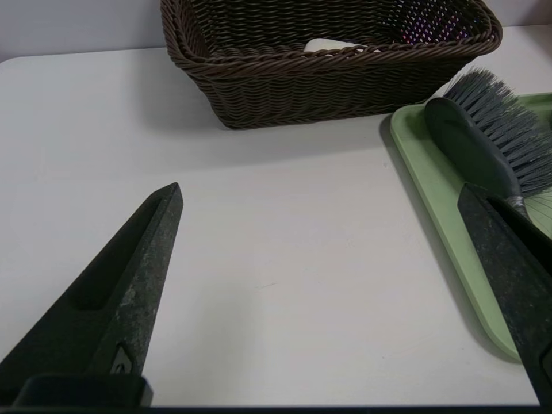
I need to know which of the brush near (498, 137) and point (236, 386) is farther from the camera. the brush near (498, 137)
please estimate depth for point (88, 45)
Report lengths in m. about 0.455m
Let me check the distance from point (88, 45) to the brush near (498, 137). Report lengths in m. about 0.466m
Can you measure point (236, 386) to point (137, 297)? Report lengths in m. about 0.188m
